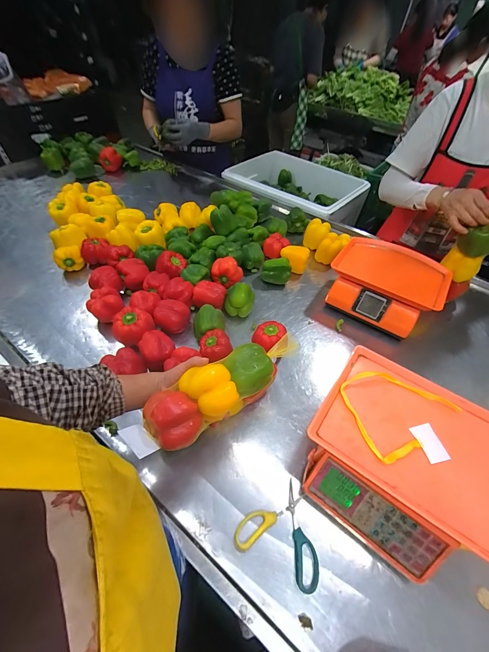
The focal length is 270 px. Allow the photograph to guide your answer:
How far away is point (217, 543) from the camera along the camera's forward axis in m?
0.444

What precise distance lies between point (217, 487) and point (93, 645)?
1.184ft

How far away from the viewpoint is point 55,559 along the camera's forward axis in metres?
0.172

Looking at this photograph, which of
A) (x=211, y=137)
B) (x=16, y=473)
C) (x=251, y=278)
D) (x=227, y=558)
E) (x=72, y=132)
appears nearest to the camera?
(x=16, y=473)

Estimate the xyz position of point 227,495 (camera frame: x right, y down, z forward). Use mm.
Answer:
(-30, 308, 493)

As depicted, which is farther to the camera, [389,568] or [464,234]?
[464,234]

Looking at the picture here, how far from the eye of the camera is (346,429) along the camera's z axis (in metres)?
0.460

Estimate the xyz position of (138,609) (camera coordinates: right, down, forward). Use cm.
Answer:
(-7.7, 20.6, 19.7)

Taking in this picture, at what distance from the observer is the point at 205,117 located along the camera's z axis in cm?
134.0

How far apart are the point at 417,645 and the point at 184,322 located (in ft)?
2.242

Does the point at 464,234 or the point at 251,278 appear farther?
the point at 251,278

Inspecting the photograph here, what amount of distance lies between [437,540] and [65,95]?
8.041 ft

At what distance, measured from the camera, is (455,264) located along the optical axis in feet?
2.429

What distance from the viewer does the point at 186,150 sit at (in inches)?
53.40

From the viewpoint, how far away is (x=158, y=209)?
1038mm

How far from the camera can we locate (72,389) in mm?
385

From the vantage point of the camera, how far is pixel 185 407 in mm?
412

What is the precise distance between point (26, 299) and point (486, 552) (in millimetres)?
1142

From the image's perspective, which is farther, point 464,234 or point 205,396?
point 464,234

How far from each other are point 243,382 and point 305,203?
98.8 centimetres

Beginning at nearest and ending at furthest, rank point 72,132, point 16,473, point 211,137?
point 16,473 < point 211,137 < point 72,132

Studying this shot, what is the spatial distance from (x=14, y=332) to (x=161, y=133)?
1.063 metres

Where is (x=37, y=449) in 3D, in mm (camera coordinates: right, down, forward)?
(-154, 92, 202)
